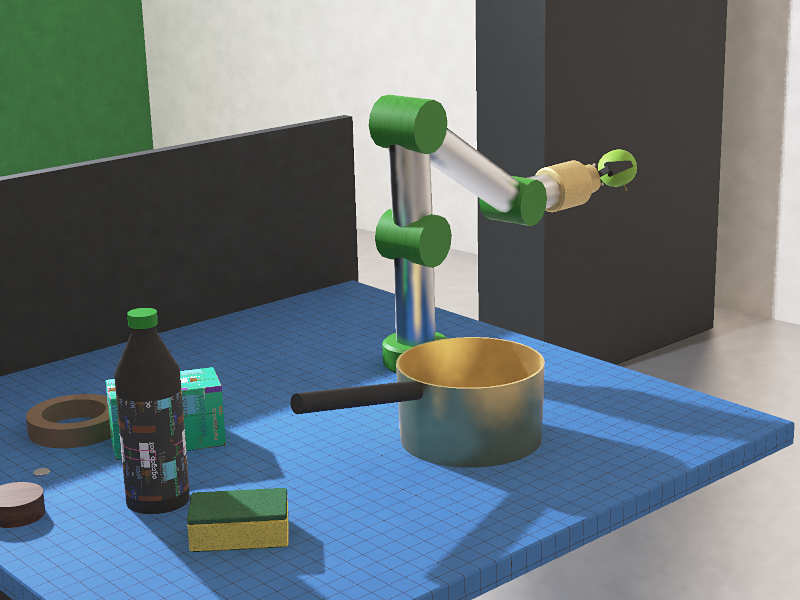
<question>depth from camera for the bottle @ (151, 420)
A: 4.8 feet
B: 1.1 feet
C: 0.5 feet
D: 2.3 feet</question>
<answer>A</answer>
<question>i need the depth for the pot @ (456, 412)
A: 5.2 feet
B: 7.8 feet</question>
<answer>A</answer>
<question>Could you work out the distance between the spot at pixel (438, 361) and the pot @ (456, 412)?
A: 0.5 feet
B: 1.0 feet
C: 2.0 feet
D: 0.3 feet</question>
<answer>A</answer>
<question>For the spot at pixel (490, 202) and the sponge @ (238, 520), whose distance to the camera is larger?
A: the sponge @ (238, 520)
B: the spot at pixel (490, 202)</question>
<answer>B</answer>
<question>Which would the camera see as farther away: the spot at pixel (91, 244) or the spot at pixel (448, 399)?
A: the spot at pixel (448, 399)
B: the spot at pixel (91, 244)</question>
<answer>B</answer>
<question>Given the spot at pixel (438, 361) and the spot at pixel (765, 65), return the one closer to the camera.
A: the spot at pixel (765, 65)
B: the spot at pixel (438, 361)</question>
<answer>B</answer>
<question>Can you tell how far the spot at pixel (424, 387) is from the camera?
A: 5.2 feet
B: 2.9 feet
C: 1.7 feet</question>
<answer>A</answer>
